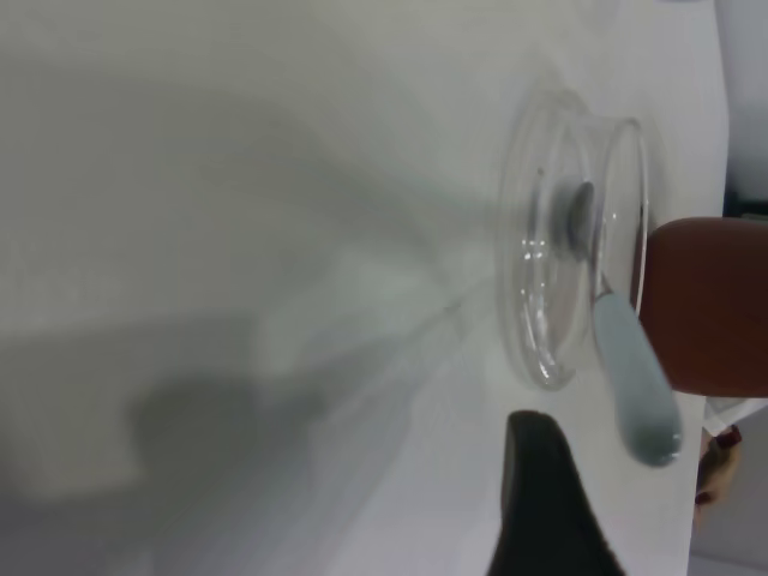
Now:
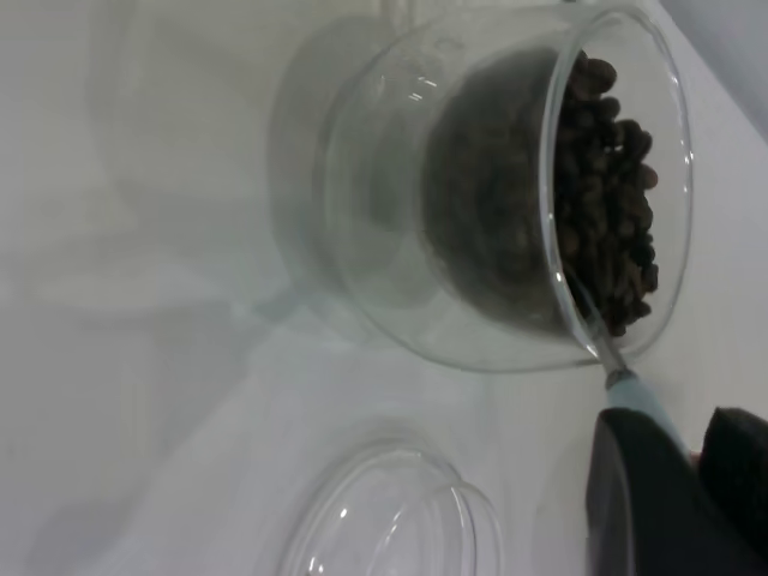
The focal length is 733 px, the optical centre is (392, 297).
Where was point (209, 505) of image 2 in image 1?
[482, 68]
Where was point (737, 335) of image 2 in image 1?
[691, 162]
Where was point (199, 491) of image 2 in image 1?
[479, 46]
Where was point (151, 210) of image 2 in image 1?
out of view
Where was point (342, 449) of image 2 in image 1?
[541, 81]
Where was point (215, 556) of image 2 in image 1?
[481, 128]
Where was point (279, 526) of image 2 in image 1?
[511, 129]
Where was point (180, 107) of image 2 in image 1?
out of view
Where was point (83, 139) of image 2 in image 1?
out of view
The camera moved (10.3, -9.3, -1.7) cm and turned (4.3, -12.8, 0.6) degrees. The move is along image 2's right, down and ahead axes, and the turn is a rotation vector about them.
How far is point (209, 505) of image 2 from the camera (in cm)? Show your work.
In image 1: (482, 68)
Lens distortion: small
Without the rotation = (482, 68) rotated by (-4.3, 12.8, -0.6) degrees = (650, 115)
Shift in x = 650 - 209 = 441 px
Pixels from centre = 650 - 392 = 258 px
Depth = (focal length · move right - pixels from centre · move ahead) / shift = (733 · 10.3 - 258 · (-1.7)) / 441 = (7549.9 - (-438.6)) / 441 = 7988.5 / 441 = 18.1 cm
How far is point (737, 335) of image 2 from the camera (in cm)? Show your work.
In image 1: (691, 162)
Lens distortion: small
Without the rotation = (691, 162) rotated by (-4.3, 12.8, -0.6) degrees = (898, 200)
Shift in x = 898 - 737 = 161 px
Pixels from centre = 898 - 392 = 506 px
Depth = (focal length · move right - pixels from centre · move ahead) / shift = (733 · 10.3 - 506 · (-1.7)) / 161 = (7549.9 - (-860.2)) / 161 = 8410.1 / 161 = 52.2 cm
